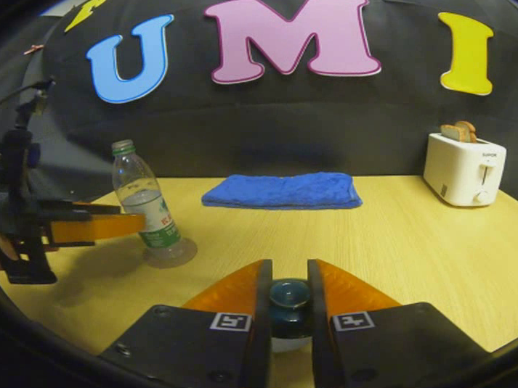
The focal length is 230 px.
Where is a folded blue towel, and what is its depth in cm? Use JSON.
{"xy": [282, 192], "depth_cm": 54.2}
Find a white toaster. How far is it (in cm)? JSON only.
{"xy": [464, 170], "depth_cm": 37.2}
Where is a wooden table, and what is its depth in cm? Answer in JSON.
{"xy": [404, 252], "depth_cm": 31.6}
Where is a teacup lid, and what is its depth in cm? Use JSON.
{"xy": [290, 296], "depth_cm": 10.3}
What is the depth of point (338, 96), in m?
0.52
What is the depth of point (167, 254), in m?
0.32
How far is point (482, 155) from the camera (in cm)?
33.6
